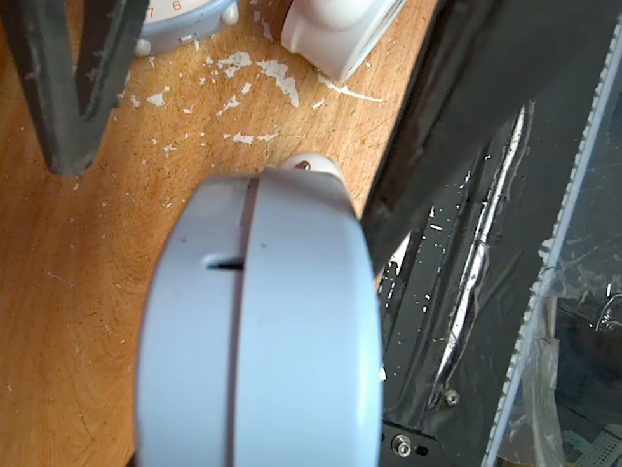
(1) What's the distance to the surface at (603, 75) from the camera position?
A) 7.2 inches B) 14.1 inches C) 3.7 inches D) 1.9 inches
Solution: B) 14.1 inches
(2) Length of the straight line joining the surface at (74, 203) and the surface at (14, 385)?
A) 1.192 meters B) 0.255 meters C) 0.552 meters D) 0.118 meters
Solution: D) 0.118 meters
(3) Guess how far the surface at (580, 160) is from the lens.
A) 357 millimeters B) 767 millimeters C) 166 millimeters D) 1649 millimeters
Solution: A) 357 millimeters
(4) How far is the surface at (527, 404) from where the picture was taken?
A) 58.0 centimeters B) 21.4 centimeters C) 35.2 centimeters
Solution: C) 35.2 centimeters
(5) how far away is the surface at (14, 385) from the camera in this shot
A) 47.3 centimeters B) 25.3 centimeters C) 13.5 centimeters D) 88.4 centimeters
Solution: B) 25.3 centimeters
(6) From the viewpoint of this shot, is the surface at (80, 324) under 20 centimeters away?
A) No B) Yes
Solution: A) No
